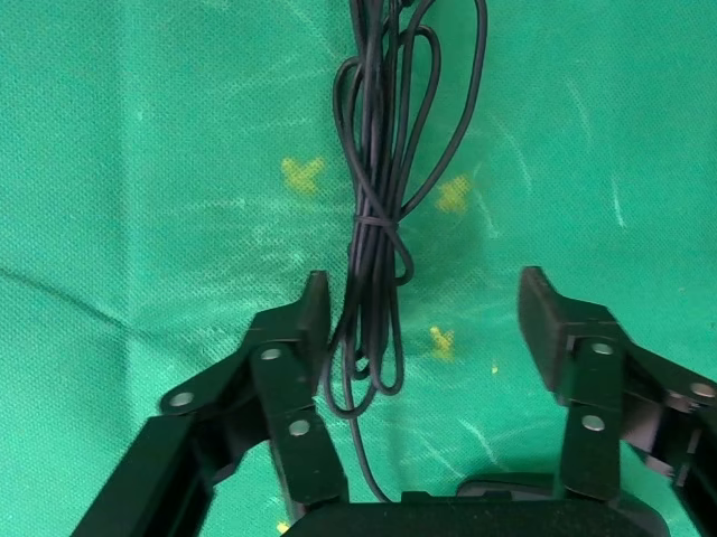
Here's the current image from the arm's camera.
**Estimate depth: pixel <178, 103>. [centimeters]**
16.3 centimeters

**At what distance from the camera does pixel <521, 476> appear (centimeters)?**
20.8 centimeters

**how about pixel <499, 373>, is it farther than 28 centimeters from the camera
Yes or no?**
no

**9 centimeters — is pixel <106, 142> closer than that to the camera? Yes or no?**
no

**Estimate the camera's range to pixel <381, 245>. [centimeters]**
17.3 centimeters

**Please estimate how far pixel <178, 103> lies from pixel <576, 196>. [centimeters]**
14.8 centimeters

